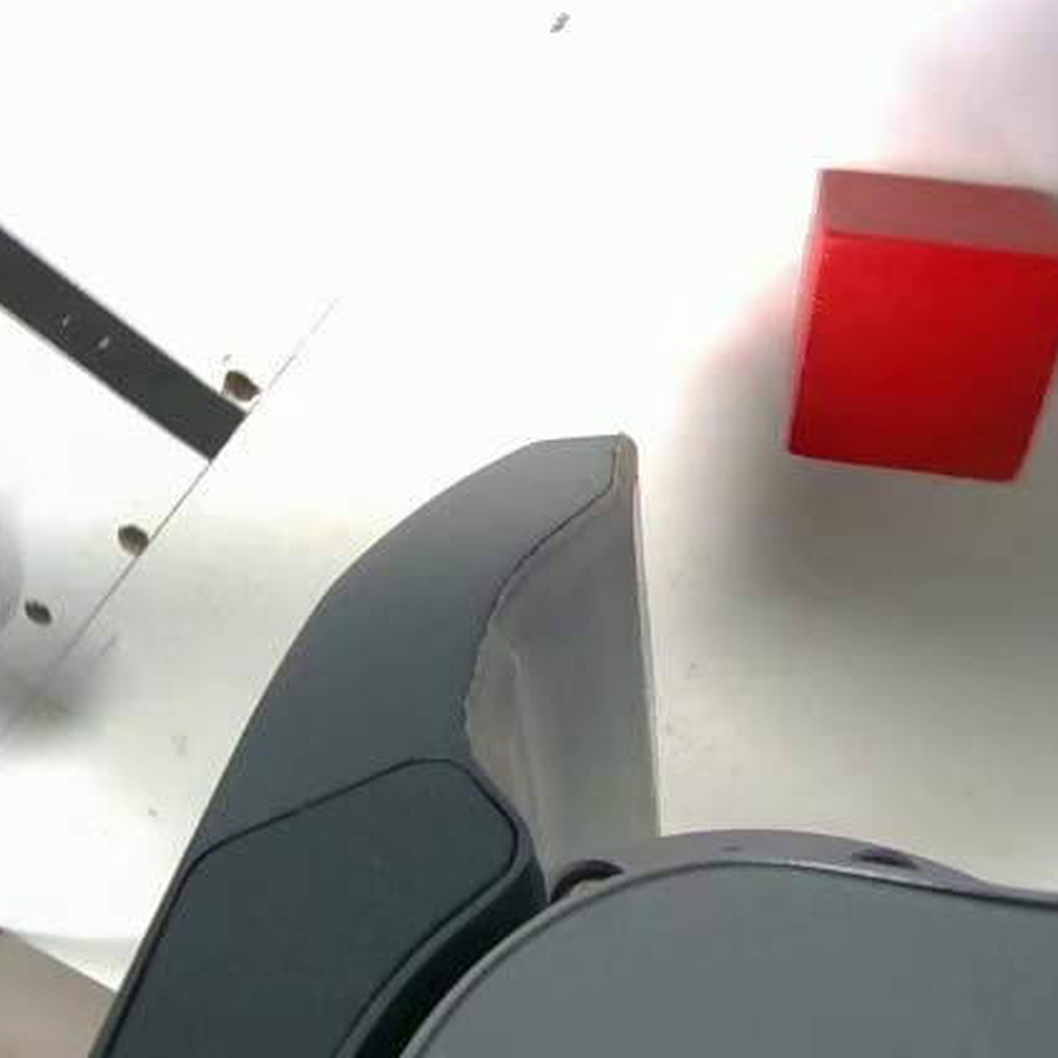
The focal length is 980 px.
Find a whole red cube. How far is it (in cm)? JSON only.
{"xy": [941, 285], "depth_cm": 15.0}
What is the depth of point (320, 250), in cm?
20.6
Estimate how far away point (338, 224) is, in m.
0.203
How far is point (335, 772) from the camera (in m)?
0.077
